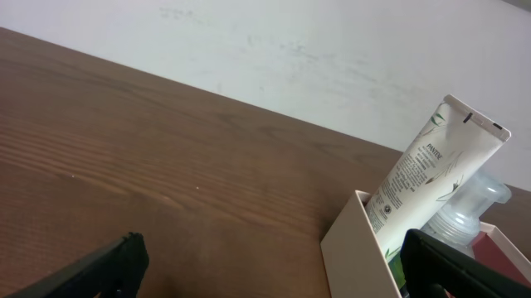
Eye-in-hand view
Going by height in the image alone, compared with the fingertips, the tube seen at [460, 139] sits higher.
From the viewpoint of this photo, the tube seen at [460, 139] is 20.4 centimetres away.
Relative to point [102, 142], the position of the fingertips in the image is lower.
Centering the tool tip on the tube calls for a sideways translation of 14.8 centimetres to the right.
